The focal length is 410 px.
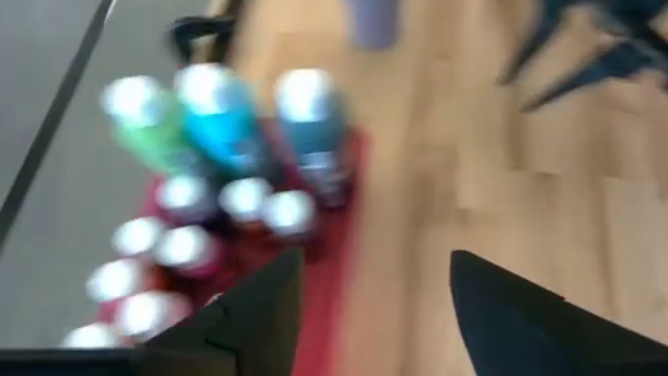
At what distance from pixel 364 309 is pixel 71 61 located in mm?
1862

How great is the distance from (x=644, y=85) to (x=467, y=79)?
17.7cm

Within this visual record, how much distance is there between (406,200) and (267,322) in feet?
1.09

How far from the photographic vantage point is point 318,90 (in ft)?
0.84

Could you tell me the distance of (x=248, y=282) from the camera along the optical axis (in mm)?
84

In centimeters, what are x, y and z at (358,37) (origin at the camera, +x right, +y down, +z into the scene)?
(2.8, -17.0, 46.5)

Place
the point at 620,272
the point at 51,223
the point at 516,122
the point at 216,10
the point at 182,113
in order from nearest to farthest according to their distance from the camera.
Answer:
the point at 182,113, the point at 620,272, the point at 516,122, the point at 216,10, the point at 51,223

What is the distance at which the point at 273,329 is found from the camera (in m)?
0.08

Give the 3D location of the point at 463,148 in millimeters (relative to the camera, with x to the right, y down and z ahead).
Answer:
(130, -39, 410)

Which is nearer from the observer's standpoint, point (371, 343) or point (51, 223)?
point (371, 343)

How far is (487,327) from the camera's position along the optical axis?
8.4cm

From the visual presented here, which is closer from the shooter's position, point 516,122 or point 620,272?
point 620,272

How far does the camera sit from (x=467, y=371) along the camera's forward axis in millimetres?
328

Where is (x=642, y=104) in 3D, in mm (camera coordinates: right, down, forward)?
(310, -84, 405)

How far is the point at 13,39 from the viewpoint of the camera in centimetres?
179.8

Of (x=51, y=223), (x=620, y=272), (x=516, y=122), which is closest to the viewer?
(x=620, y=272)

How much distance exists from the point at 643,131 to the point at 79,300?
1483 mm

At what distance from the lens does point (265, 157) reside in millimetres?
337

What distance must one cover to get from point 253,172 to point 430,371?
21.9 cm

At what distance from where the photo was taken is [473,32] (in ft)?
1.53

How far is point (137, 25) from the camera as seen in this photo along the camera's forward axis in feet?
5.72

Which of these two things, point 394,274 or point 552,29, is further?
point 394,274

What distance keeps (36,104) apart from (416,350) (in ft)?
6.13
